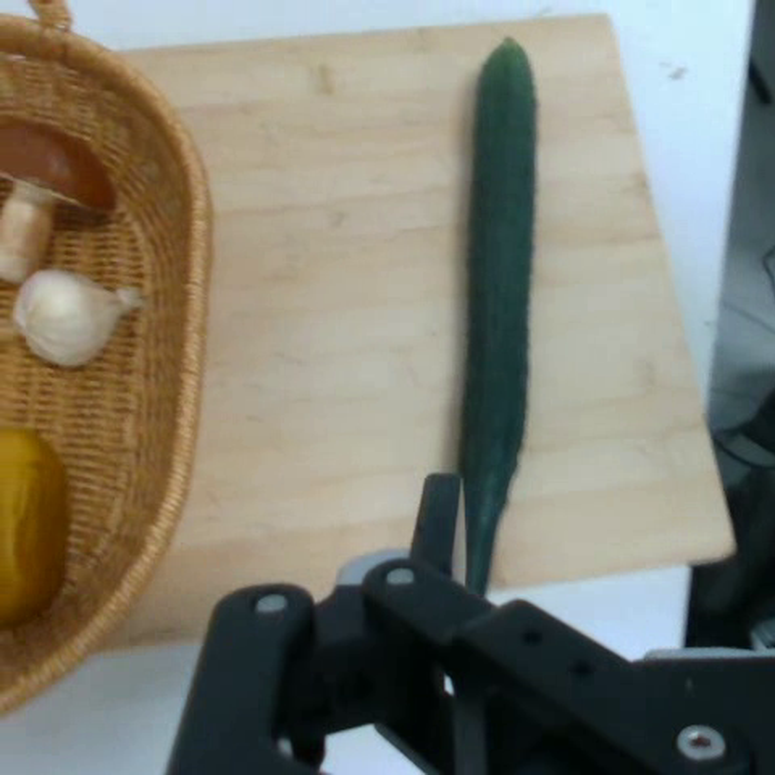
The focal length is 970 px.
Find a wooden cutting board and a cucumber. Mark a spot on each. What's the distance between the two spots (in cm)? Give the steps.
Wooden cutting board: pixel (339, 322), depth ≈ 55.4 cm
Cucumber: pixel (496, 293), depth ≈ 53.0 cm
Difference in the image plane ≈ 9.0 cm
Depth difference = 55.4 − 53.0 = 2.4 cm
Distance = √(difference in the image plane² + depth difference²) = √(9.0² + 2.4²) = 9.3 cm
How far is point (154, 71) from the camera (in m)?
0.600
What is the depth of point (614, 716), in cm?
9.9
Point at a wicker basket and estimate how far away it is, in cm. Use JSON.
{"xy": [155, 406], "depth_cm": 51.8}
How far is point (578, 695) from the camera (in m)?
0.103
